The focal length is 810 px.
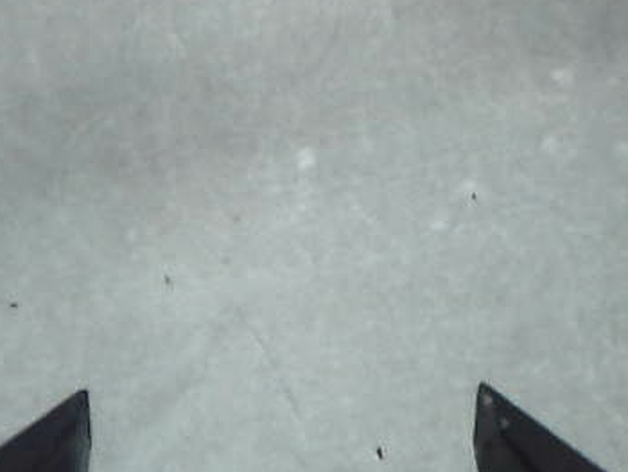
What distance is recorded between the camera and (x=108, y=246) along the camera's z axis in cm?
38.2

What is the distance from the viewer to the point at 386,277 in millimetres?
378

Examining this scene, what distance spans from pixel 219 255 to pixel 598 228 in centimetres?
17.5

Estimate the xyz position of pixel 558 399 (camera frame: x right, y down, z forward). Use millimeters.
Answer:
(109, 73, 371)

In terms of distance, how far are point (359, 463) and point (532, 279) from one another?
11.5cm

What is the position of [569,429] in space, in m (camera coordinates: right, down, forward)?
(0.113, 0.086, 0.370)

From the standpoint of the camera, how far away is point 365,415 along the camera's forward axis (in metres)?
0.37

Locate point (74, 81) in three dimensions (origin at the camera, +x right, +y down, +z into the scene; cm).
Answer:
(-11.6, -7.5, 39.0)

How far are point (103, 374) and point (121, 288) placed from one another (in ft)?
0.13

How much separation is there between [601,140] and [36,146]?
0.27 meters

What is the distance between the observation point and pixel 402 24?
0.39 meters

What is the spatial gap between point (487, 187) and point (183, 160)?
0.469 ft

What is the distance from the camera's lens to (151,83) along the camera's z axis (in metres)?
0.39

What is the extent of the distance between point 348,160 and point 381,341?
0.09m

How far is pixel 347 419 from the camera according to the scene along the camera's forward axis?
37.2cm

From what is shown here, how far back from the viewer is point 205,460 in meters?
0.37

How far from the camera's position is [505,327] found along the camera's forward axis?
375mm

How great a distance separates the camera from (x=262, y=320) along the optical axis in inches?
14.85
